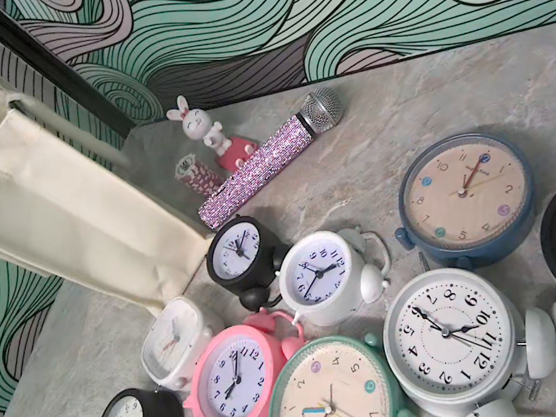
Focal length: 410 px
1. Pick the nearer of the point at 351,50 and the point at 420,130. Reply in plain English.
The point at 420,130, by the look of it.
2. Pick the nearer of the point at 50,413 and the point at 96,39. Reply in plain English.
The point at 50,413, by the look of it.
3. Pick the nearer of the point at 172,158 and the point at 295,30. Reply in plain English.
The point at 295,30, by the look of it.
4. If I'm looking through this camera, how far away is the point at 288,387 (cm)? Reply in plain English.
It's about 38.8 cm away.
